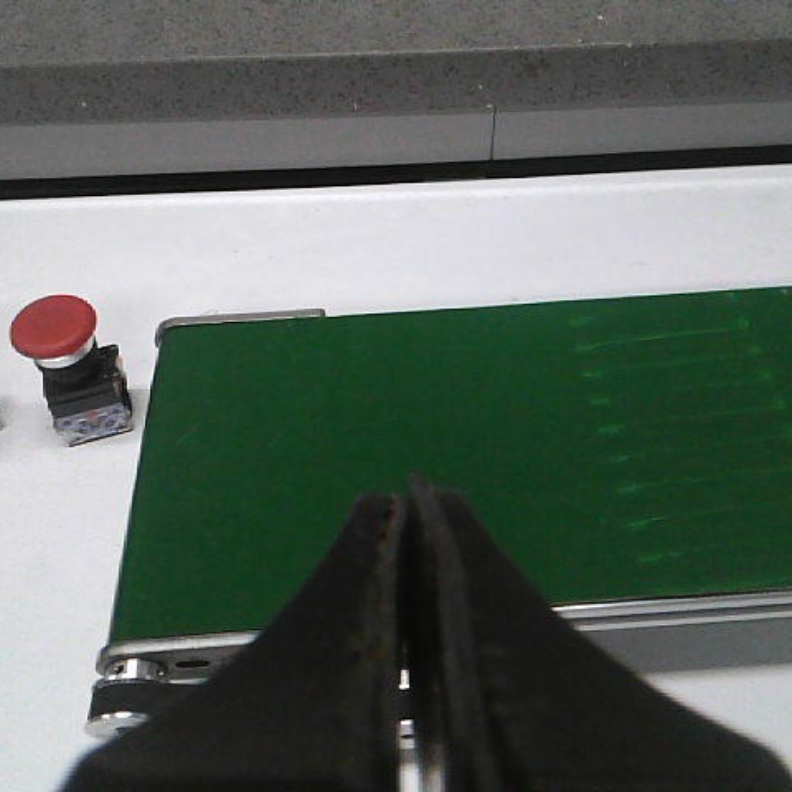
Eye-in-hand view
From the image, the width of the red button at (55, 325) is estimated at 4 centimeters.
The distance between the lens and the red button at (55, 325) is 37 centimeters.
